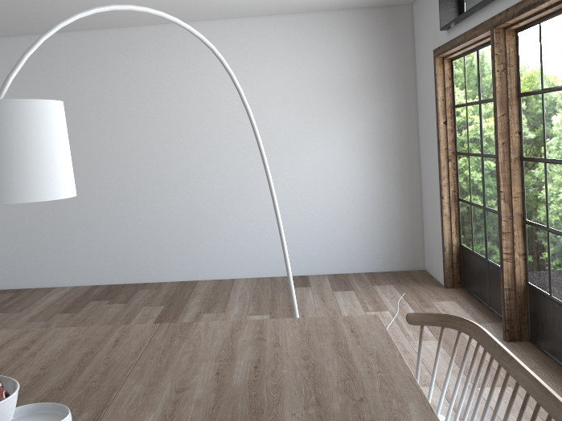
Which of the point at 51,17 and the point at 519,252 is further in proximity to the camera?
the point at 51,17

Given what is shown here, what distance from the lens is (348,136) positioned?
773cm

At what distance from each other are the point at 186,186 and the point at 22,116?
19.3 feet

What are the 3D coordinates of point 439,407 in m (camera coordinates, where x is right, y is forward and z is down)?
(0.58, 2.73, 0.73)

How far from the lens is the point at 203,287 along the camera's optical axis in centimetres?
751

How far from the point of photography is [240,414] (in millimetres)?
2034

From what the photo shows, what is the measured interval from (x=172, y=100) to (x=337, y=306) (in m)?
2.95

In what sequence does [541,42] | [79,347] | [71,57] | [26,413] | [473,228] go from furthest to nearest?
[71,57] > [473,228] > [541,42] > [79,347] > [26,413]

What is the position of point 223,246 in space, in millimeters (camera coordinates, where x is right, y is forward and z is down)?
(-640, 7847, 394)

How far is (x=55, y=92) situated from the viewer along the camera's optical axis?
25.1 ft

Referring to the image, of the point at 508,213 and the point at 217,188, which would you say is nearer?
the point at 508,213

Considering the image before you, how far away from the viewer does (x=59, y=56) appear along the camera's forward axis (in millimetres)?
7616

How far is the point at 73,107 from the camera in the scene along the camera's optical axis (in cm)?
767

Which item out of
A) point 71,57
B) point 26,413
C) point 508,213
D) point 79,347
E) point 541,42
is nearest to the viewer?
point 26,413

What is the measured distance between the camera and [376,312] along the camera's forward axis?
20.1 ft

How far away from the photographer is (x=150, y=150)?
7731mm

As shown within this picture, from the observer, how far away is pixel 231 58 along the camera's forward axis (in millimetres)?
7636

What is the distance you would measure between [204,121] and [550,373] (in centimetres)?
448

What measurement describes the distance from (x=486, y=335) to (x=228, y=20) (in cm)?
579

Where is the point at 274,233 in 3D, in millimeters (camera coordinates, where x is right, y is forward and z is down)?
(-74, 7836, 249)

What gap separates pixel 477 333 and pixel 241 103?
544 centimetres

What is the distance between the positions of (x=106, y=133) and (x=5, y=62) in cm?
140

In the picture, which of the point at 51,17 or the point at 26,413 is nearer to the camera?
the point at 26,413
